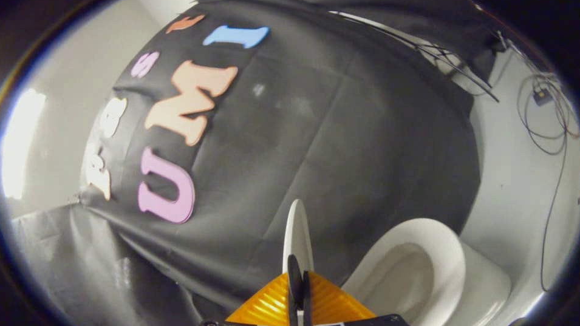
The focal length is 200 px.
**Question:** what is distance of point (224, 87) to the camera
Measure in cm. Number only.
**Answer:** 63.2

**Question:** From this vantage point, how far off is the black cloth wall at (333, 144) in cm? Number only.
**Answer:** 55.7

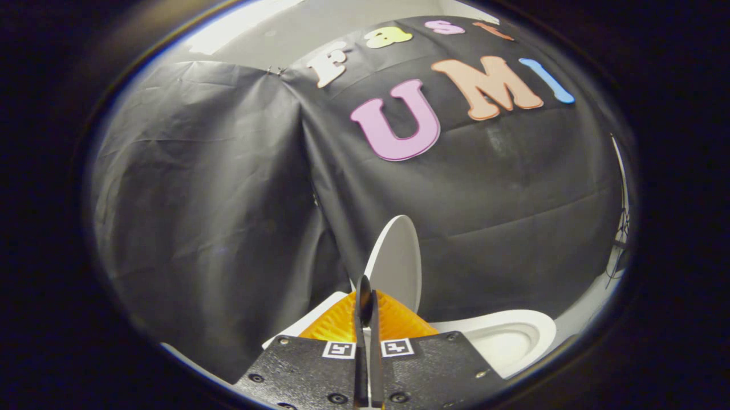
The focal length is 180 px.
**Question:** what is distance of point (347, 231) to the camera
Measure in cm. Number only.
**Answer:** 63.8

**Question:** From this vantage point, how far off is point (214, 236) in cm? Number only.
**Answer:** 34.0

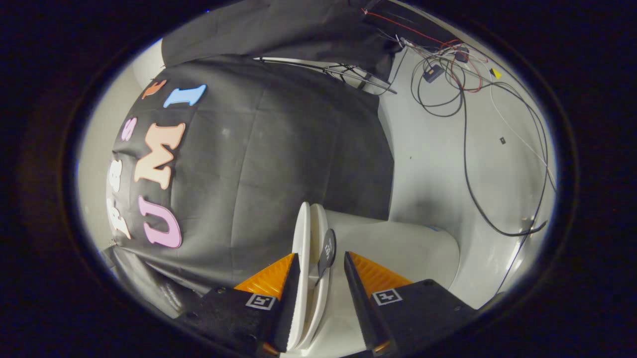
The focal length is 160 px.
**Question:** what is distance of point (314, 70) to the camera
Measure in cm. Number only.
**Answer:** 62.5

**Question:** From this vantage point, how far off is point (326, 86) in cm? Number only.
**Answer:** 61.2

